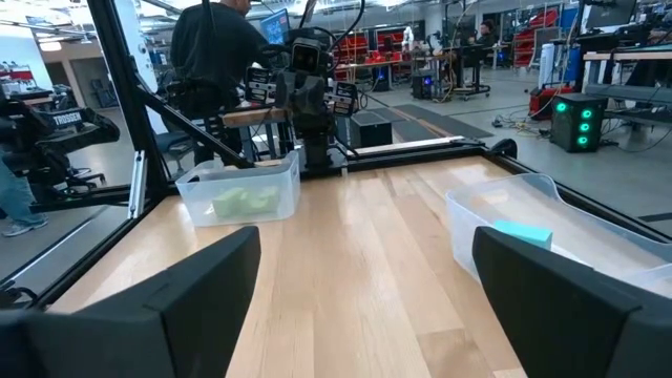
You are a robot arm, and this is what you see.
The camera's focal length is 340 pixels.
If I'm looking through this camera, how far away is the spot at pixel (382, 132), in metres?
Close to 2.600 metres.
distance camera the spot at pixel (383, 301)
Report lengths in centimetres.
Roughly 35.2 centimetres from the viewpoint.
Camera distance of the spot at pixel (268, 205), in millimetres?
That's 555 millimetres.
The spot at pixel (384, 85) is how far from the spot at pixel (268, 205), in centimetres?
It comes to 582.7 centimetres.
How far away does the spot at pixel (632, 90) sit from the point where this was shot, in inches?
Depth: 120.7 inches.
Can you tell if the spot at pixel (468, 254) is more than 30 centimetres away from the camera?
yes
